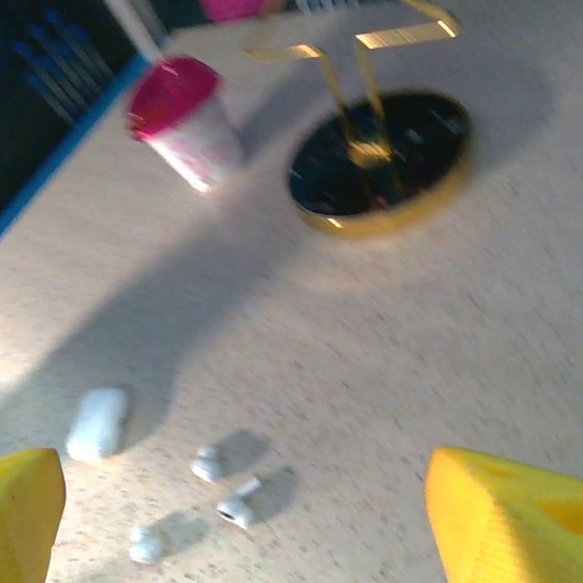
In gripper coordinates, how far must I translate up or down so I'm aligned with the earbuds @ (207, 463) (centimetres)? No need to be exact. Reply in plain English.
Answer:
Move the gripper 18 centimeters down.
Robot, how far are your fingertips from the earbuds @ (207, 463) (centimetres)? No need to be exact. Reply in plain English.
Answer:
The earbuds @ (207, 463) are 25 centimeters away.
